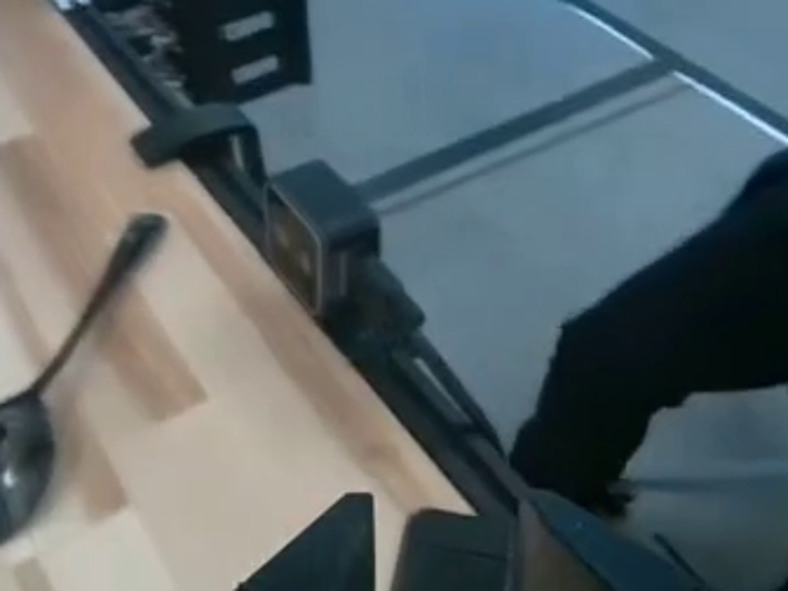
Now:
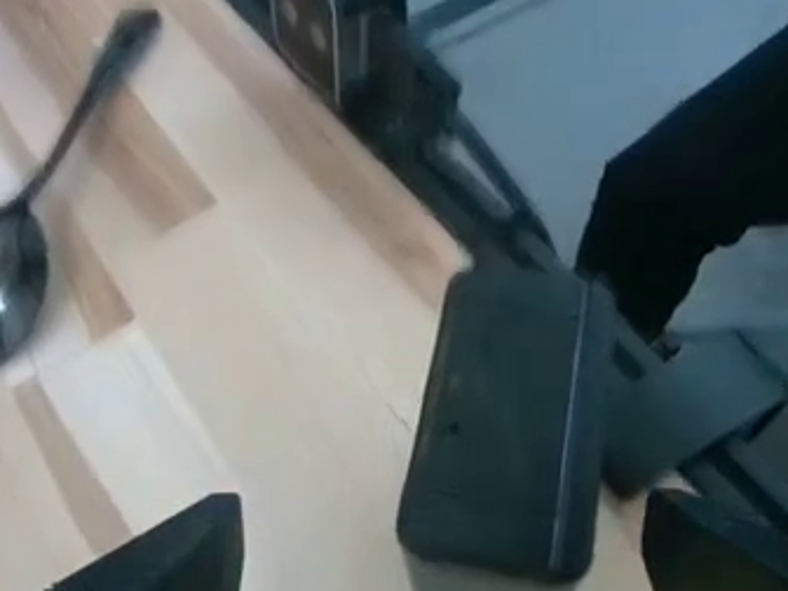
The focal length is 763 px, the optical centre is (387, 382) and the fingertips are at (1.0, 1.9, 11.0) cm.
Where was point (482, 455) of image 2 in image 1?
out of view
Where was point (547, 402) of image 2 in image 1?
out of view
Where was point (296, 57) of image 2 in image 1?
[285, 272]
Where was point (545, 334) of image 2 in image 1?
[480, 574]
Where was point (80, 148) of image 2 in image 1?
[88, 341]
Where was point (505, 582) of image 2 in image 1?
out of view
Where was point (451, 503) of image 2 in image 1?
out of view
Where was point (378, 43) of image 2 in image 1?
[356, 273]
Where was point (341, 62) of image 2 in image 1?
[323, 284]
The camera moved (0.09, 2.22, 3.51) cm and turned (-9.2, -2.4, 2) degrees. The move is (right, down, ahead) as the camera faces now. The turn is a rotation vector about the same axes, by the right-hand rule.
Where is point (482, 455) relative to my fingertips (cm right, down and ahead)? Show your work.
Same point in image 1: out of view, so can't triangulate
Depth ≈ 12.1 cm
Right of the camera = (x - centre x) * depth / focal length = (482 - 387) * 12.1 / 763 = 1.5 cm
Down from the camera = (y - centre y) * depth / focal length = (455 - 382) * 12.1 / 763 = 1.2 cm
Offset = (right, down, depth) - fingertips = (1.5, 1.2, 12.1) - (1.0, 1.9, 11.0) = (0.5, -0.7, 1.1) cm
Is that point where the fingertips would close? maybe
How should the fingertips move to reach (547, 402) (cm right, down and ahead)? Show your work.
Same point in image 1: out of view, so can't triangulate
Depth ≈ 12.5 cm
Right of the camera = (x - centre x) * depth / focal length = (547 - 387) * 12.5 / 763 = 2.6 cm
Down from the camera = (y - centre y) * depth / focal length = (402 - 382) * 12.5 / 763 = 0.3 cm
Offset = (right, down, depth) - fingertips = (2.6, 0.3, 12.5) - (1.0, 1.9, 11.0) = (1.6, -1.6, 1.5) cm
Is that point where the fingertips would close? no
